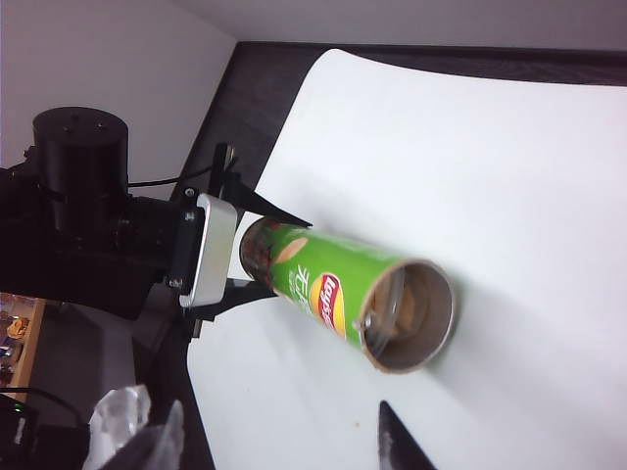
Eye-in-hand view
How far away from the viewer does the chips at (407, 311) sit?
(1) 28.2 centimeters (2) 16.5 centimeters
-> (1) 28.2 centimeters
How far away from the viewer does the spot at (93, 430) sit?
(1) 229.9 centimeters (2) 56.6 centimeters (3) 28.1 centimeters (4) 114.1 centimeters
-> (2) 56.6 centimeters
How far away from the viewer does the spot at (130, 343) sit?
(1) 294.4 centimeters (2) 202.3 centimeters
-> (1) 294.4 centimeters
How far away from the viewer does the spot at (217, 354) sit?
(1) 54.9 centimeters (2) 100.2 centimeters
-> (1) 54.9 centimeters
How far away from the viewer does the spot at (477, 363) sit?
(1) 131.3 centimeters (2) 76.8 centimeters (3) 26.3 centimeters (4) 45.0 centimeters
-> (3) 26.3 centimeters
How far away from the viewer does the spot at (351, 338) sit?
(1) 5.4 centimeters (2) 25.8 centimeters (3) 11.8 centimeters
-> (2) 25.8 centimeters
